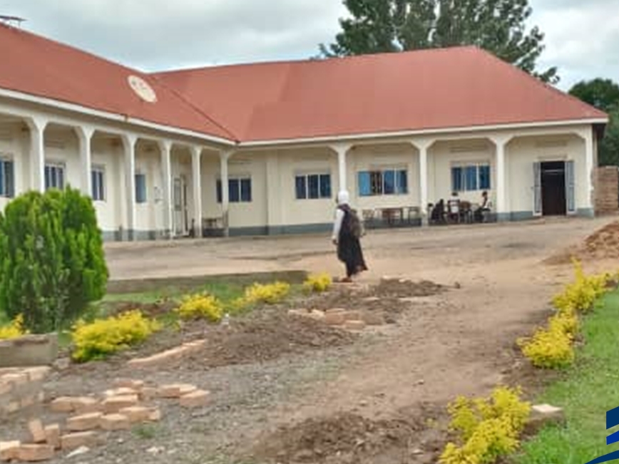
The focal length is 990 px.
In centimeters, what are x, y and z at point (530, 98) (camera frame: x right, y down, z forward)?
(693, -418, 3081)

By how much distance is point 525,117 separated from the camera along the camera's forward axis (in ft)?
97.7

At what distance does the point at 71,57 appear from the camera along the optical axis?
2872 cm

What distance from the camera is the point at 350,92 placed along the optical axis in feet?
112

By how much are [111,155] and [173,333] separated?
18.9m

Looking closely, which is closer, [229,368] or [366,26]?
[229,368]

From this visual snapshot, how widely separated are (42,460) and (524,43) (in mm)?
44705

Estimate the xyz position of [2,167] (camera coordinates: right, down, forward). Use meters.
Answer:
(-7.08, -1.50, 22.78)

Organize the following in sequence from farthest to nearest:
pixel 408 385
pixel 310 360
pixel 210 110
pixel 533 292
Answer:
pixel 210 110 > pixel 533 292 > pixel 310 360 > pixel 408 385

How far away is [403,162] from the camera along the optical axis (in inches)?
1277

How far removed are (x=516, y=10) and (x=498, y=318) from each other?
4007 cm

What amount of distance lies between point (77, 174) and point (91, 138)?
1108mm

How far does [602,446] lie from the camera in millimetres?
4706

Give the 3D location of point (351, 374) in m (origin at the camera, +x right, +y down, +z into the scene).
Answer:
(0.32, 1.09, 7.54)

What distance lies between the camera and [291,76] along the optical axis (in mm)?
36281

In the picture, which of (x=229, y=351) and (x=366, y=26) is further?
(x=366, y=26)

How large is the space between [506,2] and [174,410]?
43.7 metres

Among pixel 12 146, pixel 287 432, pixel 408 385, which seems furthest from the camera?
pixel 12 146

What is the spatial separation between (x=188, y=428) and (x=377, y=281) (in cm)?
815

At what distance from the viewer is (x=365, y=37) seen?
47380 mm

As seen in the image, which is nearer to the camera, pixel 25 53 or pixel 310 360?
pixel 310 360

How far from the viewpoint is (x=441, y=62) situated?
112ft

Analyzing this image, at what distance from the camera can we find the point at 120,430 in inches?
245
